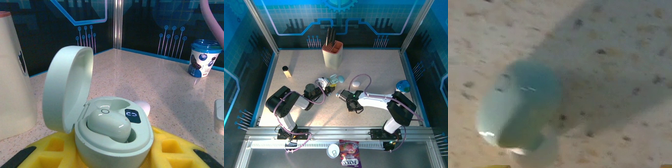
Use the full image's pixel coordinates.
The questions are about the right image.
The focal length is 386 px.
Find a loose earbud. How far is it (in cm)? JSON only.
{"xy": [519, 103], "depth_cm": 8.2}
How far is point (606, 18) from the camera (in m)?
0.09
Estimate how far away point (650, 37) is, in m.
0.10
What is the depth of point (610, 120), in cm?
9.9
